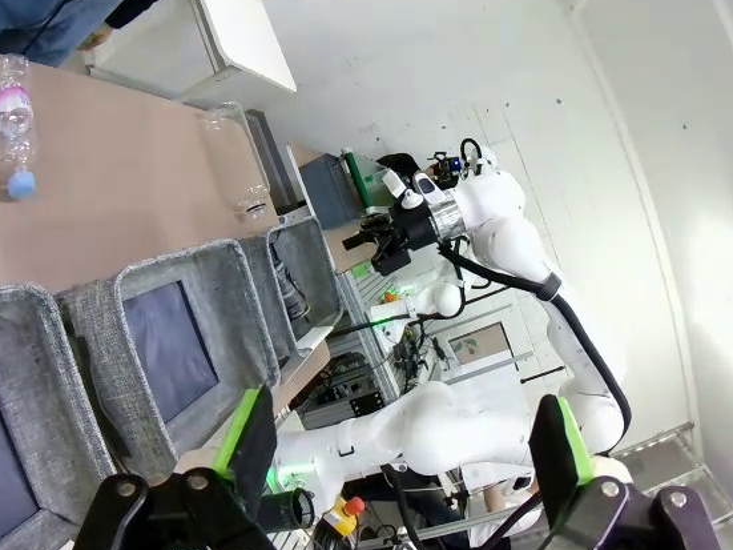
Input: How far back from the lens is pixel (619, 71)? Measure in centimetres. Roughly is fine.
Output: 265 cm.
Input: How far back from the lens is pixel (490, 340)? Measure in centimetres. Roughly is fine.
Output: 256 cm.
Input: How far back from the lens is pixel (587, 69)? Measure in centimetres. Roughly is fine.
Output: 301 cm.
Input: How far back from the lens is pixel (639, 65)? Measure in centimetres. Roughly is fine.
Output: 238 cm.
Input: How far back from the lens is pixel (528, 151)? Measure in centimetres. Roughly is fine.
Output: 322 cm.
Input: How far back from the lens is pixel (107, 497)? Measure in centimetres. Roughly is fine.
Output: 9 cm.
